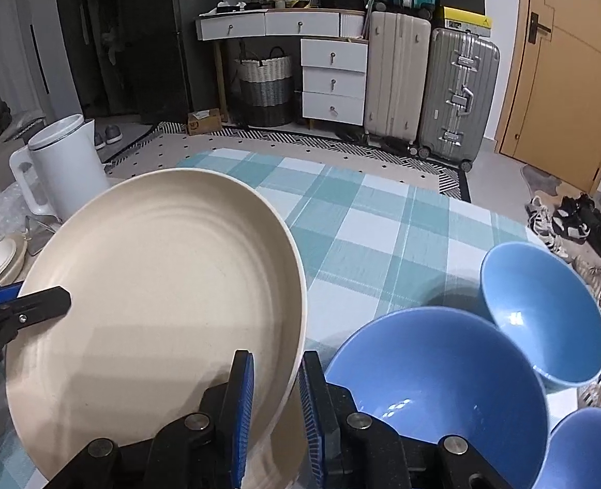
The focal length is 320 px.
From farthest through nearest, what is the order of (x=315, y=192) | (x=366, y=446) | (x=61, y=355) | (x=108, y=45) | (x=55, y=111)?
1. (x=55, y=111)
2. (x=108, y=45)
3. (x=315, y=192)
4. (x=61, y=355)
5. (x=366, y=446)

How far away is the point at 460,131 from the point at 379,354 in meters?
2.03

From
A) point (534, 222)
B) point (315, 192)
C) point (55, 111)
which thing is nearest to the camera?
point (315, 192)

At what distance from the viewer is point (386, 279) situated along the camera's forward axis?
16.59 inches

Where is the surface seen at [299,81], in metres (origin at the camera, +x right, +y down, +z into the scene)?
(0.018, -1.273, 2.236)

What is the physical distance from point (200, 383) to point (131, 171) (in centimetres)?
212.9

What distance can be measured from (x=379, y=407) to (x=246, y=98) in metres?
2.39

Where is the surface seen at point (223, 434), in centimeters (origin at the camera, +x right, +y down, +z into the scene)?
(-1.8, 4.5, 6.4)

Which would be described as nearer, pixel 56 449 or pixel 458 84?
pixel 56 449

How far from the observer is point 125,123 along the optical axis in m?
2.60

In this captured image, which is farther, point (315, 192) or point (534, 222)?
point (534, 222)

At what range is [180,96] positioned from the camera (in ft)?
7.51

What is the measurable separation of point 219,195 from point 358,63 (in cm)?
207.2

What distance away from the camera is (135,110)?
2649 millimetres

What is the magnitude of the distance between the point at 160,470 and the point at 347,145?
2138mm

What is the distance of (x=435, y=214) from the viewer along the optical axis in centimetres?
54.0

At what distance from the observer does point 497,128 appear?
221.1cm

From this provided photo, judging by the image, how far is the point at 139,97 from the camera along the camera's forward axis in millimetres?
2439

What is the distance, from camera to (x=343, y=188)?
22.52 inches

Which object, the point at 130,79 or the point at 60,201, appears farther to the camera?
the point at 130,79

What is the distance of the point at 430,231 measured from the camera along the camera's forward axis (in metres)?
0.51

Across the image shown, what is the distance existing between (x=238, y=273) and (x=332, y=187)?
1.466 ft

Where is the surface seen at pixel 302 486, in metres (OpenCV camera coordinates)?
(0.007, 0.221, 0.231)
